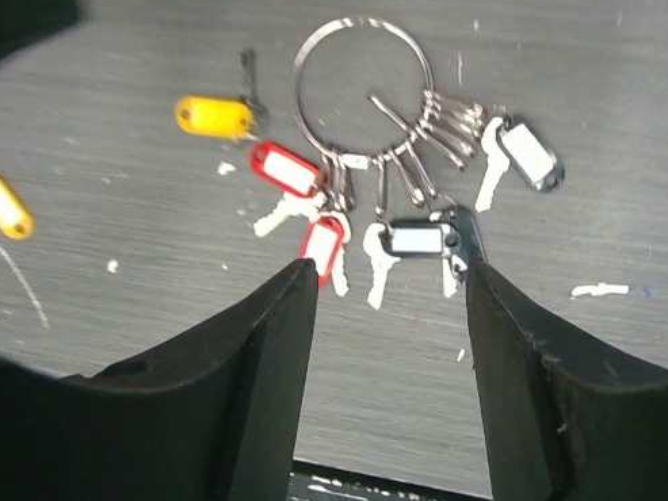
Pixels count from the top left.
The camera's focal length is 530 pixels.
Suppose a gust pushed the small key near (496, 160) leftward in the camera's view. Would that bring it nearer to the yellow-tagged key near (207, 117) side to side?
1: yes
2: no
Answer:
1
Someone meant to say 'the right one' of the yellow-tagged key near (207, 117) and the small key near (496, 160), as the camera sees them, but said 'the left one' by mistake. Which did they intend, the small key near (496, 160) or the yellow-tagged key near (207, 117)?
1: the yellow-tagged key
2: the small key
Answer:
2
